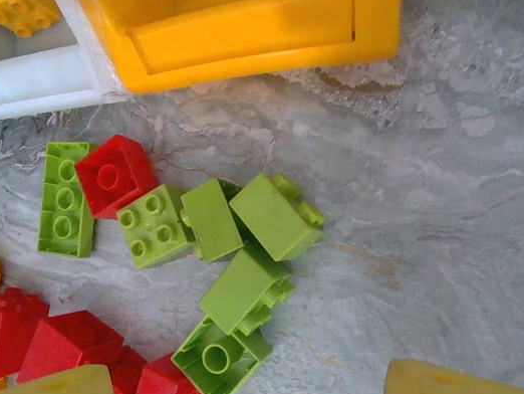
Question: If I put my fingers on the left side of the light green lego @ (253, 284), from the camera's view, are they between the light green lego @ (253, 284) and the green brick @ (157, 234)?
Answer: Yes.

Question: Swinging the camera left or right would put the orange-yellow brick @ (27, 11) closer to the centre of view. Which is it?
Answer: Left.

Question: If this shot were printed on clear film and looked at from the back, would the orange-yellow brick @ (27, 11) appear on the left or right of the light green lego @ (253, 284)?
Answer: Right.

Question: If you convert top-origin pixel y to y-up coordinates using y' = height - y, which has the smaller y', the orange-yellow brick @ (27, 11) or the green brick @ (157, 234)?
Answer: The green brick.

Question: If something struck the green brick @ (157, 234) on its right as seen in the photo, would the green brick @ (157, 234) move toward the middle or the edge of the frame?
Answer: The edge.

